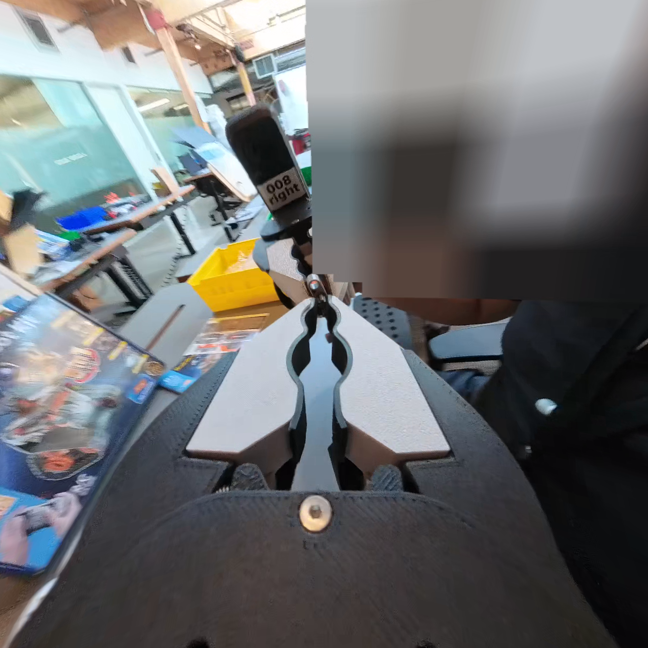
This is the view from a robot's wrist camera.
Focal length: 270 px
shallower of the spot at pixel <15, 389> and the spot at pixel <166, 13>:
the spot at pixel <15, 389>
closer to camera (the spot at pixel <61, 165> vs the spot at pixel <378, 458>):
the spot at pixel <378, 458>
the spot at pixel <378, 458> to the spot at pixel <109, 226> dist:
9.3 ft
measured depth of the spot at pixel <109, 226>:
7.1 ft
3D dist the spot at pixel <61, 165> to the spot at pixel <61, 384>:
19.0 ft
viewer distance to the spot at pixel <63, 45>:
14.4 ft
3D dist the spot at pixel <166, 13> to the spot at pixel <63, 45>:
5.8 ft
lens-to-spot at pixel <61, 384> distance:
1.3 ft
